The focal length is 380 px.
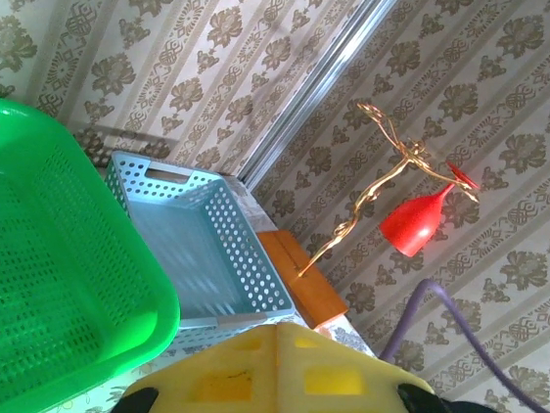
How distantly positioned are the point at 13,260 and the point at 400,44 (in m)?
0.74

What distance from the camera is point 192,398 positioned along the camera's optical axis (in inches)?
2.50

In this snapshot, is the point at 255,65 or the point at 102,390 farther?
the point at 255,65

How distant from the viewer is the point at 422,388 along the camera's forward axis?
6.4 centimetres

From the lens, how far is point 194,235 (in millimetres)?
651

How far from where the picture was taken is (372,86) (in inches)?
30.95

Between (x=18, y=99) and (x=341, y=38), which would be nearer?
(x=18, y=99)

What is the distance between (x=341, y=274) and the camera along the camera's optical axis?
2.741 ft

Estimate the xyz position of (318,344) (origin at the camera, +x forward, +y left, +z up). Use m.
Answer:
(0.080, -0.009, -0.029)

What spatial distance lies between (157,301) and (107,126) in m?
0.36

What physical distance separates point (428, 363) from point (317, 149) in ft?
1.61

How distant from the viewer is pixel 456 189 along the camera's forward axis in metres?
0.70

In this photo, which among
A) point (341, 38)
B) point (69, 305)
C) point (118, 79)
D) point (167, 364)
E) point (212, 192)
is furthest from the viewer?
point (341, 38)

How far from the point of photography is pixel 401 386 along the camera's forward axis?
0.209 feet

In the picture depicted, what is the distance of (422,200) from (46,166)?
0.59m

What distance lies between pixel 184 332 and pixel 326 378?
39.6cm

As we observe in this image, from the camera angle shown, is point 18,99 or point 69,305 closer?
point 69,305

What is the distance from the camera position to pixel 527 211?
2.079 feet

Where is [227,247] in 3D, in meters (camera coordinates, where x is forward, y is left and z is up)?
(0.648, 0.081, -0.069)

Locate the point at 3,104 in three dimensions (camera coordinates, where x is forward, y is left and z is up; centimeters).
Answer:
(46.2, 33.6, 12.7)

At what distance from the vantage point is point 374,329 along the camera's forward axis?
0.79 m

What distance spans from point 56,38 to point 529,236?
0.77 m

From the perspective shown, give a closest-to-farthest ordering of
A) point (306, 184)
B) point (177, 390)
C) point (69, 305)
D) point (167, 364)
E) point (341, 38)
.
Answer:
point (177, 390)
point (69, 305)
point (167, 364)
point (341, 38)
point (306, 184)
